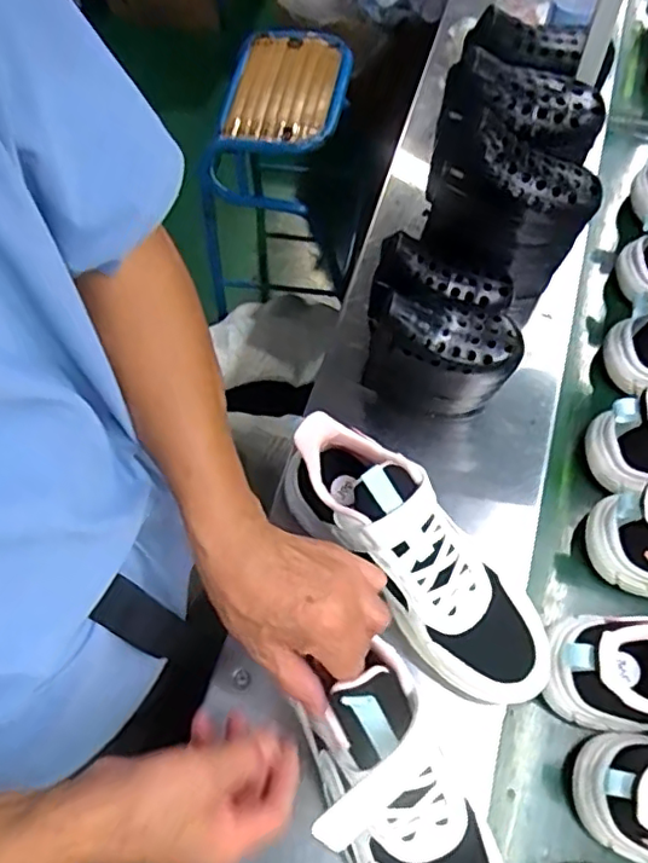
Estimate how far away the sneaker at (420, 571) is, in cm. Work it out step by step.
Edge pixels: (298, 426), (537, 693)
Physical span across the view ≈ 28.6 cm
Span in the image = √((537 − 298)² + (693 − 426)²) = 358 px
Focal length ≈ 670 px
Distance from the camera = focal length × physical span ÷ span in the image = 670 × 28.6 ÷ 358 = 53.5 cm
